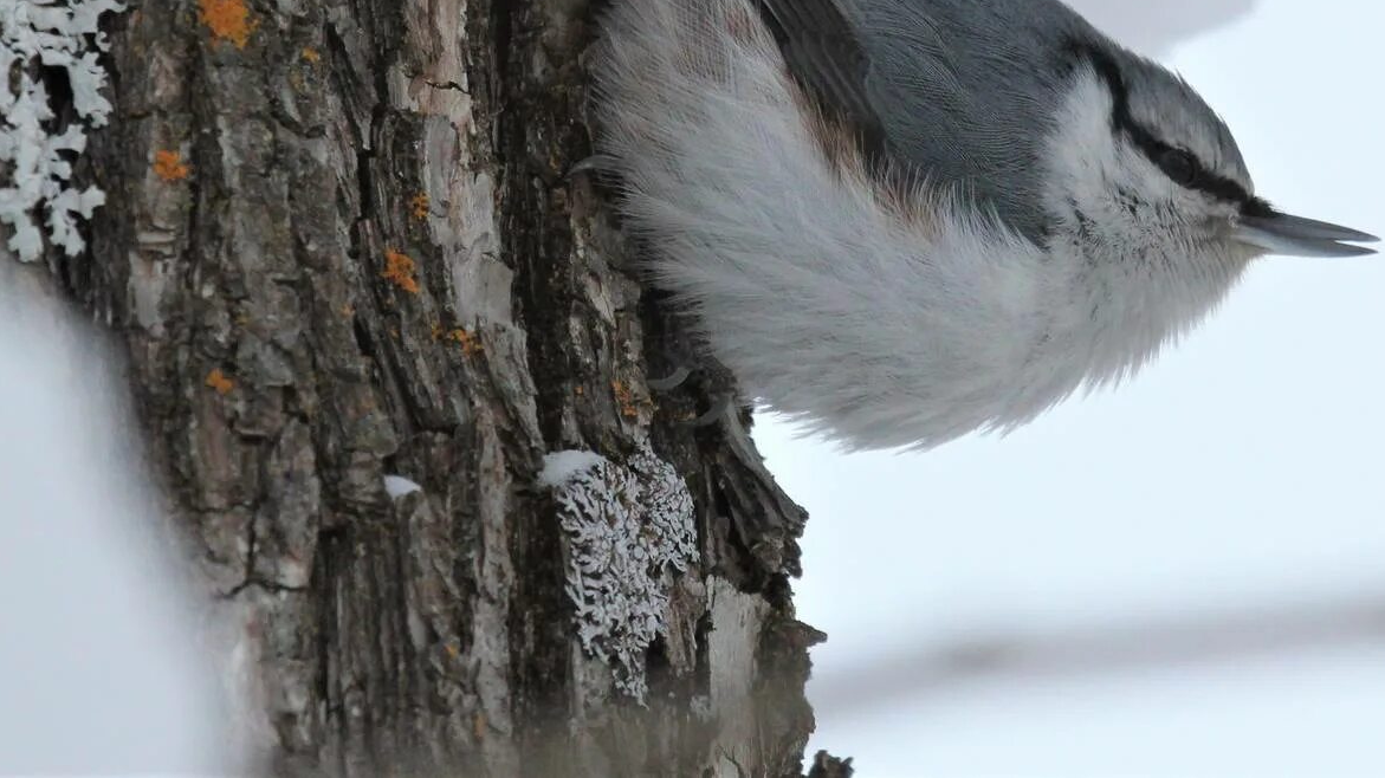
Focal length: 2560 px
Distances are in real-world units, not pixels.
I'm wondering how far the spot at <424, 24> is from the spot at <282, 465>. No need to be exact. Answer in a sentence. The direct distance between the spot at <282, 465> and the spot at <424, 24> works out to 2 in.
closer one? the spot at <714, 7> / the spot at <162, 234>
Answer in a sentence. Measured from the camera, the closer of the spot at <714, 7> and the spot at <162, 234> is the spot at <162, 234>.
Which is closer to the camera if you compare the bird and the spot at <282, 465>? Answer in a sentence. Checking the bird against the spot at <282, 465>, the one with less depth is the spot at <282, 465>.
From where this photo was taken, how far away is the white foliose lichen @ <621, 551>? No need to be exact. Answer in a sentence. From where the picture was taken, the white foliose lichen @ <621, 551> is about 11 in away.
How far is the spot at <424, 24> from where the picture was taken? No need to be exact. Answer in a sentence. The distance between the camera and the spot at <424, 24> comes out to 11 in.
